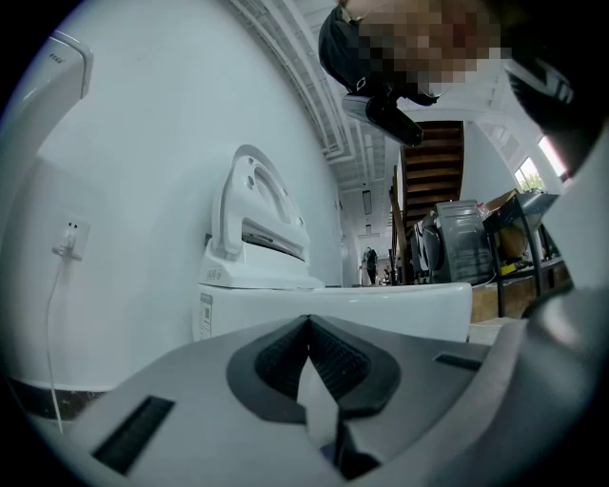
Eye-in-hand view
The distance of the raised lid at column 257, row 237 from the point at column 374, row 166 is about 3056 mm.
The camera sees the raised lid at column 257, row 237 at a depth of 366 mm.
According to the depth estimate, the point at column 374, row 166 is 2503 mm from the camera.
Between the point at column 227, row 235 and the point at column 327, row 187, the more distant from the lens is the point at column 327, row 187.
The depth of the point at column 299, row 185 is 1181 mm.
